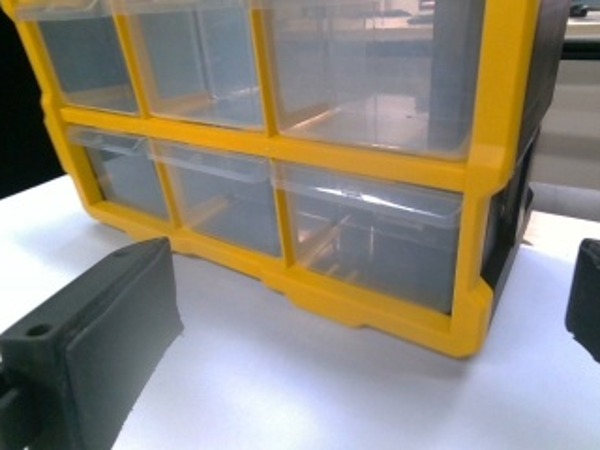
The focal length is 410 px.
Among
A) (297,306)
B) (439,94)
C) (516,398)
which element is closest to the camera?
(439,94)

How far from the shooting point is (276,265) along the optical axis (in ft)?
0.965

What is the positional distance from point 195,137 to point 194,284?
115 mm

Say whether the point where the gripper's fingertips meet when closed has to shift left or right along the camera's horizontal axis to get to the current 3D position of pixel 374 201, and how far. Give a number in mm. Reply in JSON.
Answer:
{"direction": "right", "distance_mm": 21}

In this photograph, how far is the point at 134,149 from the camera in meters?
0.328

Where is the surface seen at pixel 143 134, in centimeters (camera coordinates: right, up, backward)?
(-11.8, 6.9, -32.0)

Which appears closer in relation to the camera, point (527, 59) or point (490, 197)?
point (527, 59)

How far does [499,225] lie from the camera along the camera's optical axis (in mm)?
226

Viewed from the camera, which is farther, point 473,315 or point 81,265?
point 81,265

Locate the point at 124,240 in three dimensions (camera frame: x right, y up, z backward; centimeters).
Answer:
(-16.6, -1.5, -40.3)

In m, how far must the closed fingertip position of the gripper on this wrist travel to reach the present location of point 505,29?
0.105

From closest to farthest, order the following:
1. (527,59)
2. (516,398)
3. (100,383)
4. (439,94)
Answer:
(100,383)
(527,59)
(439,94)
(516,398)

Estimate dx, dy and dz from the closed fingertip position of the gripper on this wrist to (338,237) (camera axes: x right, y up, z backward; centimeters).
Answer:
(0.7, -0.1, -14.9)

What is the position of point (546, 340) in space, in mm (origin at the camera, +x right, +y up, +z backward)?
(148, -69, -232)

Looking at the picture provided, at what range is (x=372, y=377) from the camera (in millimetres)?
227

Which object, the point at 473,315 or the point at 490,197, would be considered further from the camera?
the point at 473,315

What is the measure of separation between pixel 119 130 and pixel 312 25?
206 mm

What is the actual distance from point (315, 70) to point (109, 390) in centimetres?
18.2

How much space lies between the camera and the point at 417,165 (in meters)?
0.190

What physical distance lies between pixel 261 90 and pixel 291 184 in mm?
56

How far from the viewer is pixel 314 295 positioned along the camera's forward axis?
27.0cm

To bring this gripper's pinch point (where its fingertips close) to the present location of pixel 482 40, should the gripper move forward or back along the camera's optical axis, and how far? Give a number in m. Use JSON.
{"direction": "forward", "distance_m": 0.041}

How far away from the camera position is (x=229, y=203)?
0.311 m

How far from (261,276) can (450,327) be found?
5.58 inches

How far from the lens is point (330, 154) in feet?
0.719

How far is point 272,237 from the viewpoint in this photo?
0.973 feet

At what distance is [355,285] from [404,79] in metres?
0.134
